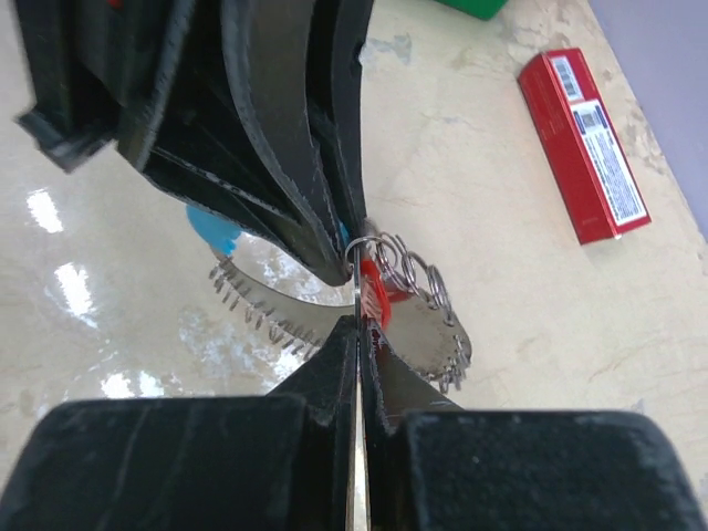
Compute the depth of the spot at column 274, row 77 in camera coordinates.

0.085 meters

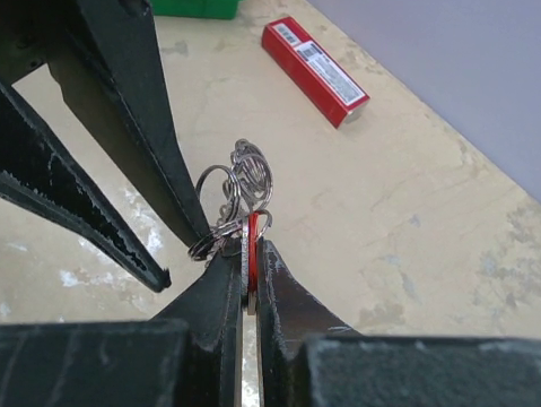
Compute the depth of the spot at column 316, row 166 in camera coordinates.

0.612 meters

